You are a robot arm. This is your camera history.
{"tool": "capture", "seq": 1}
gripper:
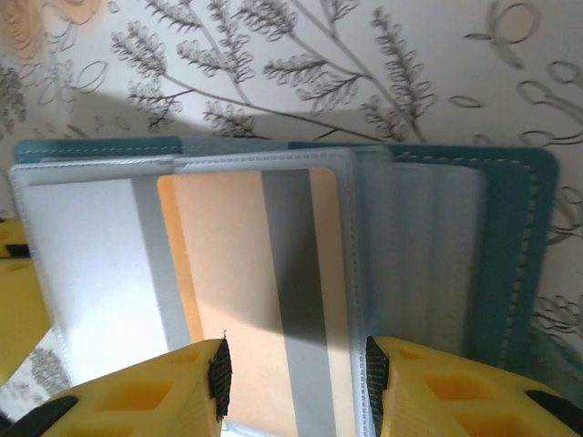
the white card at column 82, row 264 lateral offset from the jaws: left: 2.8 inches
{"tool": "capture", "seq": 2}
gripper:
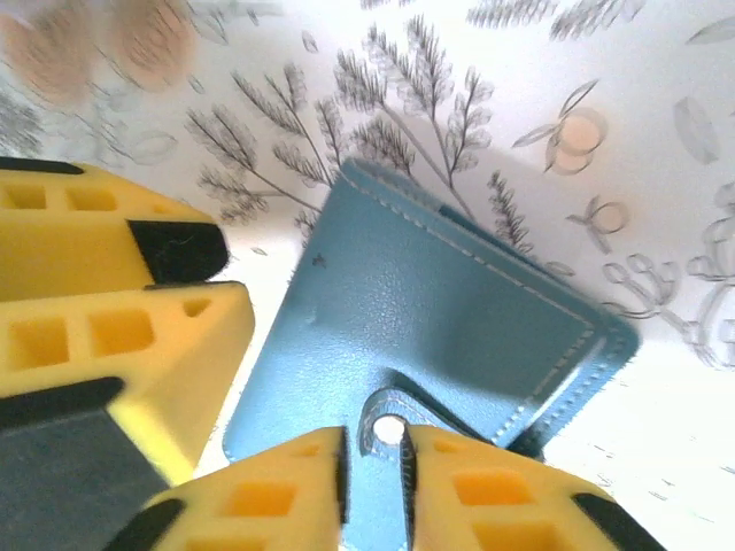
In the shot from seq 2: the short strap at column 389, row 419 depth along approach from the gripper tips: 0.7 inches
